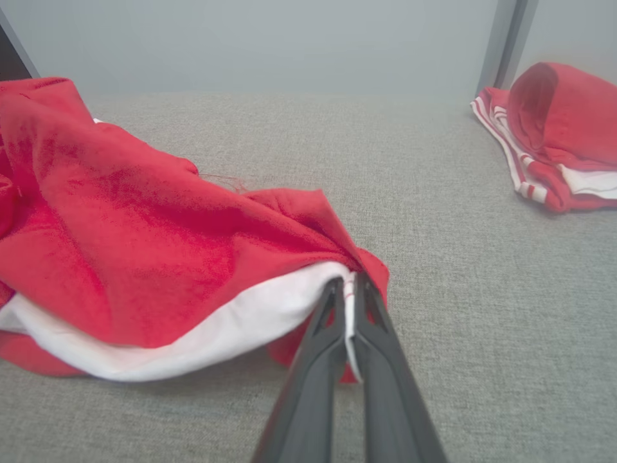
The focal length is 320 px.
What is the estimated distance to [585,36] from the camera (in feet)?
1.698

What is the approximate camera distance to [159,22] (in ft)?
2.196

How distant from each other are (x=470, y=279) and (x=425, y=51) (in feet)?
1.940

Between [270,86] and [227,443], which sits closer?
[227,443]

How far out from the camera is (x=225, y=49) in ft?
2.224

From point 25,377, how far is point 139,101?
325 mm

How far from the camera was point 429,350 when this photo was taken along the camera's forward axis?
13.0 centimetres

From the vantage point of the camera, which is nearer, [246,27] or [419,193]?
[419,193]

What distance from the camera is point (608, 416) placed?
10.4cm

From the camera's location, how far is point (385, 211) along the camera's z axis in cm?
19.5

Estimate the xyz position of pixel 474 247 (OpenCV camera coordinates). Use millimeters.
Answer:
(93, 9, 169)

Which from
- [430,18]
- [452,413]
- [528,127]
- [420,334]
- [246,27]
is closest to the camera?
[452,413]

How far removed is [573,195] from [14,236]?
29.9 cm

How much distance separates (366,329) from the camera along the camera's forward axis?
0.075 meters

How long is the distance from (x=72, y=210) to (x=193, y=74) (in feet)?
2.211

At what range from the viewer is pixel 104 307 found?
0.136 m

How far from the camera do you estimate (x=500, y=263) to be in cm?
15.9

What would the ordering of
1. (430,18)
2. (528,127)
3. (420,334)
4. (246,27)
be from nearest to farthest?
(420,334) < (528,127) < (430,18) < (246,27)

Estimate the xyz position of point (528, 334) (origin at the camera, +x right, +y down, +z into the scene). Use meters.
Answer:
(0.100, 0.047, 0.130)

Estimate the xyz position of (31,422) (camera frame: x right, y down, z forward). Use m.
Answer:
(-0.114, 0.078, 0.131)

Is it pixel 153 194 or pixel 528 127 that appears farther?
pixel 528 127

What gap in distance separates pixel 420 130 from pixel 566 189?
0.134m

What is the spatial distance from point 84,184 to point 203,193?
59mm
